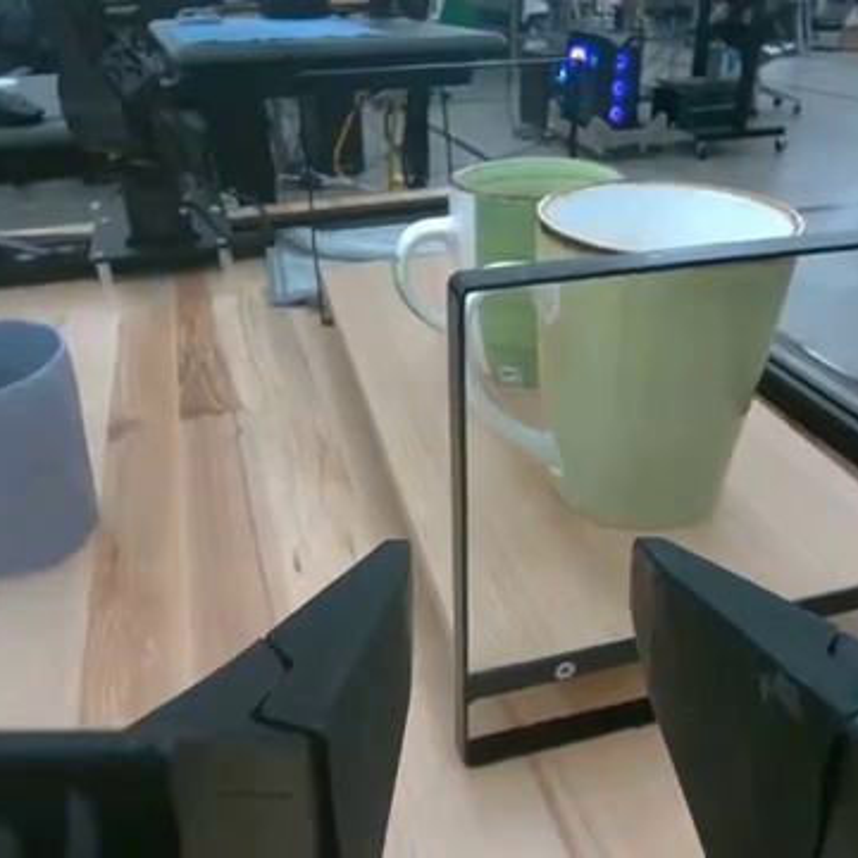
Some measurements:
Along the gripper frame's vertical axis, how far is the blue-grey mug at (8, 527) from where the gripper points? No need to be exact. Down 11 centimetres
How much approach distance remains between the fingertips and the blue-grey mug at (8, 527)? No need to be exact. 21 centimetres
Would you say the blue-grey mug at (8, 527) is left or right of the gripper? Left
